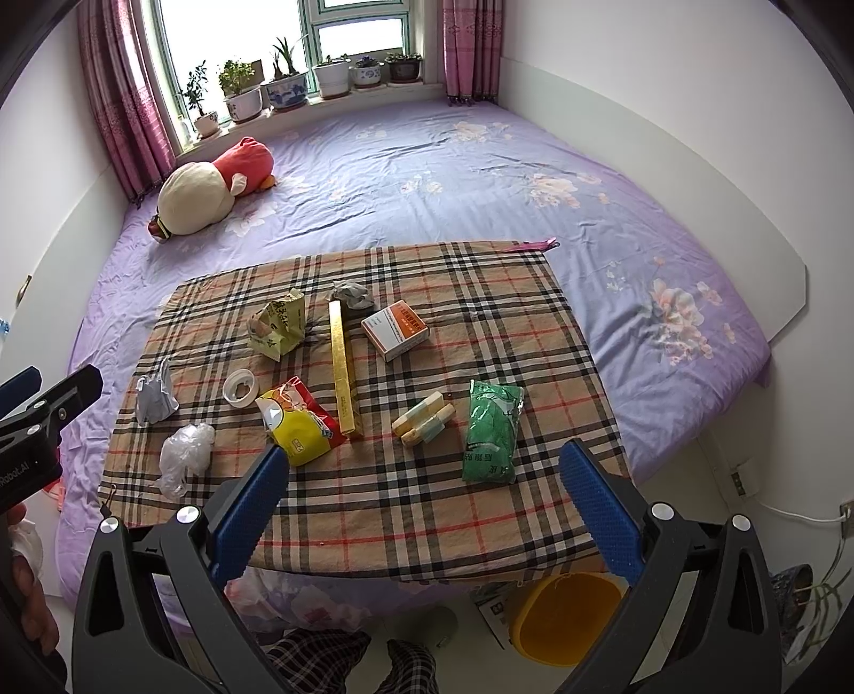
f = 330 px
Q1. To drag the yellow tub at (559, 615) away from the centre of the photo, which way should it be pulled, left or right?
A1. right

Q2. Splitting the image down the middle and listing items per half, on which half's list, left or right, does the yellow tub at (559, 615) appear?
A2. right

